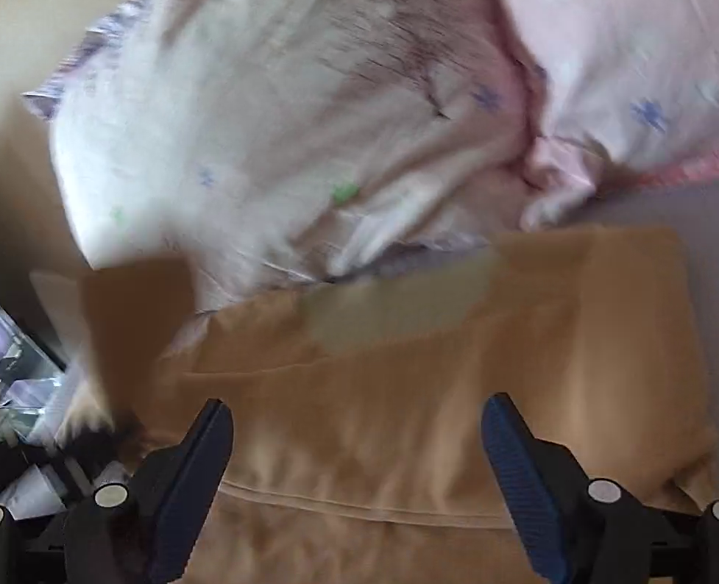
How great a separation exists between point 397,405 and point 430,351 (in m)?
0.042

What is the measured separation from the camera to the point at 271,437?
29.6 centimetres

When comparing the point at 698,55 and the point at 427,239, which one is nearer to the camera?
the point at 698,55

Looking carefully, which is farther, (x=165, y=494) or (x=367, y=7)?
(x=367, y=7)

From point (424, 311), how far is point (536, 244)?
0.302 ft

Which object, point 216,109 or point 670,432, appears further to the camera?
point 216,109

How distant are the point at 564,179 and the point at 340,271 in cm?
19.8

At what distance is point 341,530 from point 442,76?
0.300 metres

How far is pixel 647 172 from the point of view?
0.862ft

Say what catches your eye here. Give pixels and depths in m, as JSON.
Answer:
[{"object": "tan small garment", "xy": [433, 398], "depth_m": 0.260}]

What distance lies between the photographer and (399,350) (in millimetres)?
297

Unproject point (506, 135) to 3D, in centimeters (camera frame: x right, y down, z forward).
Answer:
(11.1, -11.8, 31.4)

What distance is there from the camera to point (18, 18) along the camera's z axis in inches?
16.73

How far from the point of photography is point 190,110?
316 mm

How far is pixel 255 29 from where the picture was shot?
0.277 metres

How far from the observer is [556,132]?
0.271 m

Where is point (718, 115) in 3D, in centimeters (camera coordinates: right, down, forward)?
(22.9, -11.2, 20.2)

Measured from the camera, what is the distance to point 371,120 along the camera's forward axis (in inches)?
12.05
